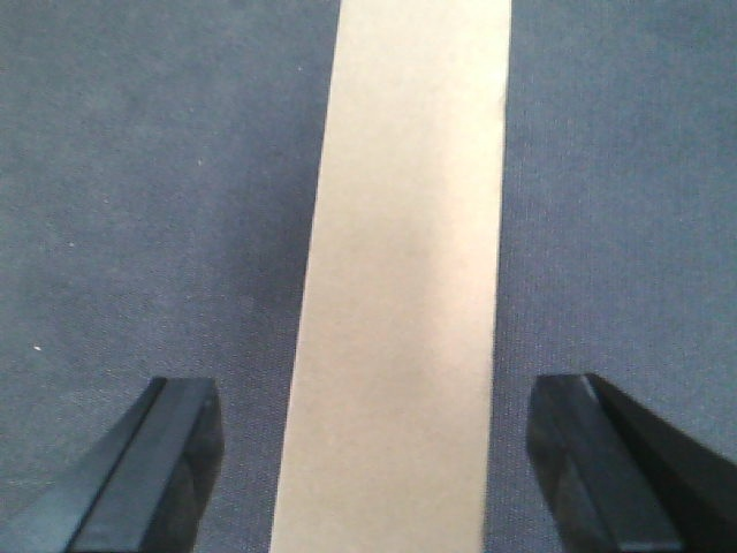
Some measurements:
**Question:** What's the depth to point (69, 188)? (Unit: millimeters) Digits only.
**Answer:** 337

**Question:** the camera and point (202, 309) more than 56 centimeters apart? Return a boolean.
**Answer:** False

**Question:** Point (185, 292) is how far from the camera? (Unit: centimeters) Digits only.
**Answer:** 31.9

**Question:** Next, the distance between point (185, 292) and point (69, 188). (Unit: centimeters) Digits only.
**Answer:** 9.7

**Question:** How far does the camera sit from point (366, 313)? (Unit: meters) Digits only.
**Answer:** 0.155

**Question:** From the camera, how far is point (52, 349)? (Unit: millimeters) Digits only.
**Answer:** 315

